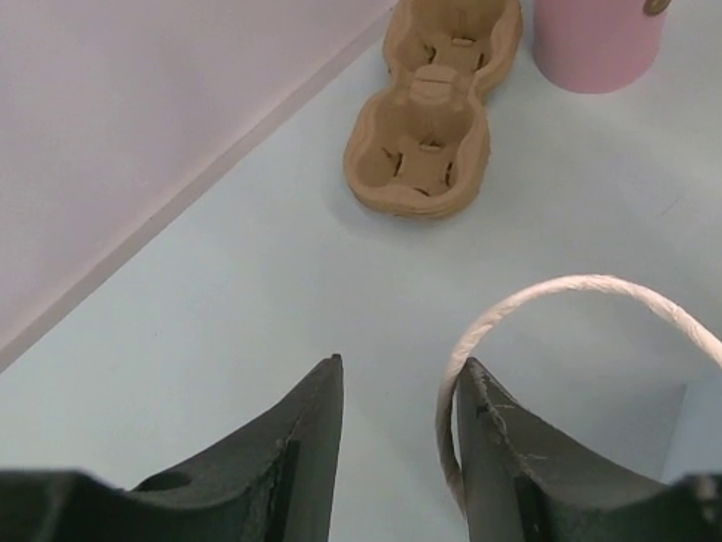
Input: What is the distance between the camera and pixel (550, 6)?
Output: about 17.2 inches
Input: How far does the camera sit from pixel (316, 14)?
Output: about 21.6 inches
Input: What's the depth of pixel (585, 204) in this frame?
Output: about 17.9 inches
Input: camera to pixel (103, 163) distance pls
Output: about 20.3 inches
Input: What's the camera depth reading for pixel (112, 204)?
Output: about 21.6 inches
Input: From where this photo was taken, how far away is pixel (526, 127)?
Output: about 19.5 inches
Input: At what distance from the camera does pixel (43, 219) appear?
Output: about 20.3 inches
